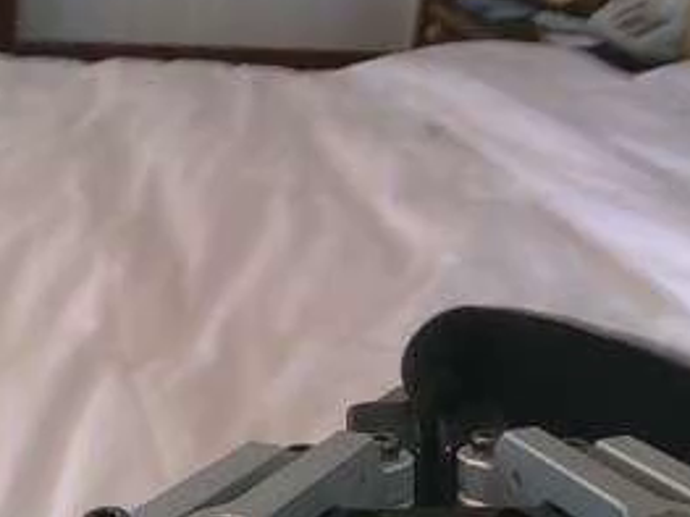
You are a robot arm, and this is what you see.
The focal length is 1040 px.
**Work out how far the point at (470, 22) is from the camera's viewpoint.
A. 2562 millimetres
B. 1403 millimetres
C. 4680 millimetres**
A

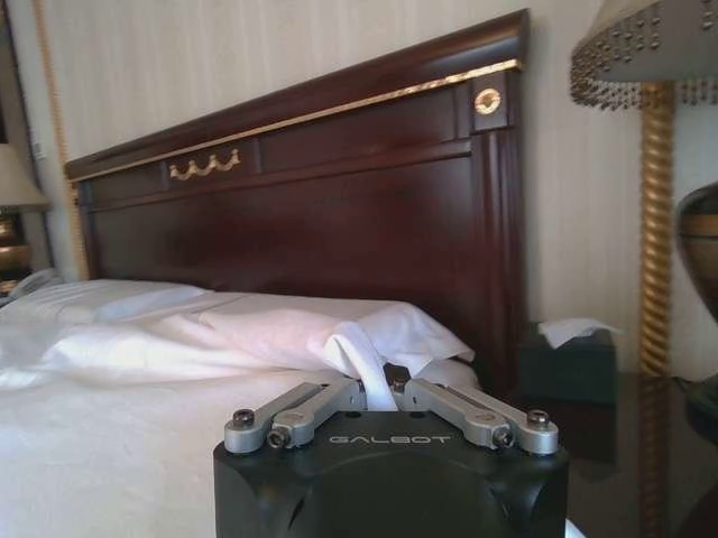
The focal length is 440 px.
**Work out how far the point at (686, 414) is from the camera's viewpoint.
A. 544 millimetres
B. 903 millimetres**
A

